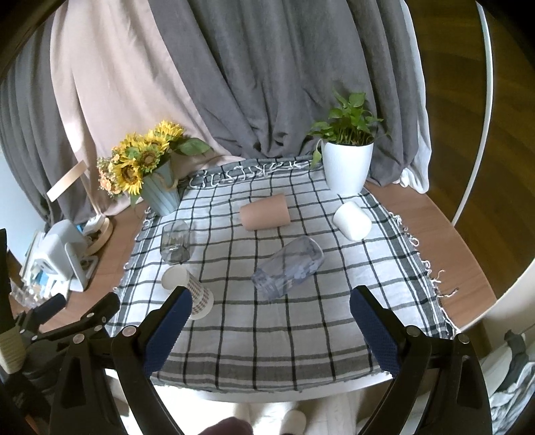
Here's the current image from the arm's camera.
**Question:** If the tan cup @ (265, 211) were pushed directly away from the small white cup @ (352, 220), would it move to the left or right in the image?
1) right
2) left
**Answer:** 2)

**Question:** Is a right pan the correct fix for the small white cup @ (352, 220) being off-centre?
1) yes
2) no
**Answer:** 1)

